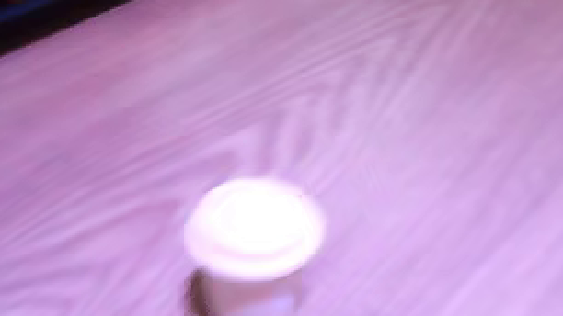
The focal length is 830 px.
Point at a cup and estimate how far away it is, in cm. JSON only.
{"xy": [254, 232], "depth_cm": 22.4}
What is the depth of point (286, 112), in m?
0.342
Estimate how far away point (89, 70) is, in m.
0.363
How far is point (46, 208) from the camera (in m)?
0.292
